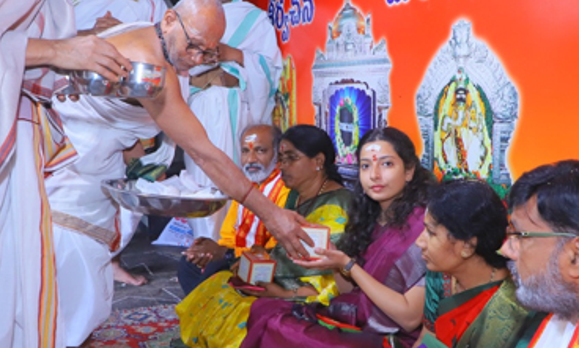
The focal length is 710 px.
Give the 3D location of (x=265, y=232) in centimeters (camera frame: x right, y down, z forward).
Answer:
(-13, 32, 399)

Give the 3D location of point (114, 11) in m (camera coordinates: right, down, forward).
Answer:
(-1.14, -1.05, 4.54)

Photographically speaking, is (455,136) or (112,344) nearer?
(455,136)

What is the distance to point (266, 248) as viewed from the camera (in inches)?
154

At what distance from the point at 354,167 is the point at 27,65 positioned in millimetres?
2619

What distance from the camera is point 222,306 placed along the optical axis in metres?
3.78

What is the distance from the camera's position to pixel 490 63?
2.90m

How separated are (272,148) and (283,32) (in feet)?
3.91

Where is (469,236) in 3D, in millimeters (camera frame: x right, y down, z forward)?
(618, 213, 2432)

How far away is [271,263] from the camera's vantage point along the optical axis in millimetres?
3592

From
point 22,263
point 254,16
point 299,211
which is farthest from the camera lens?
point 254,16

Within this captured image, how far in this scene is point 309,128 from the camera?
3.78m

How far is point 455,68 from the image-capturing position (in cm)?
315

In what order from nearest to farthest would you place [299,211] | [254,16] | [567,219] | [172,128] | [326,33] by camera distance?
[567,219]
[172,128]
[299,211]
[326,33]
[254,16]

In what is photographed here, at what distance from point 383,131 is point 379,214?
38 cm

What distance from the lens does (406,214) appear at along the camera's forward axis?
10.0 feet

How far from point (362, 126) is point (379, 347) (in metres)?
1.48

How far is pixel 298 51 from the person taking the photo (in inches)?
197

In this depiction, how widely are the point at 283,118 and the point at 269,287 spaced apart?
6.47ft

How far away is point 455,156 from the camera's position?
319cm

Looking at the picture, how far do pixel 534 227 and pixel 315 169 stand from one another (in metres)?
2.16

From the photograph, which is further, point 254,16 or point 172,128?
point 254,16

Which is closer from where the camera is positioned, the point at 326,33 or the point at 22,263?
the point at 22,263
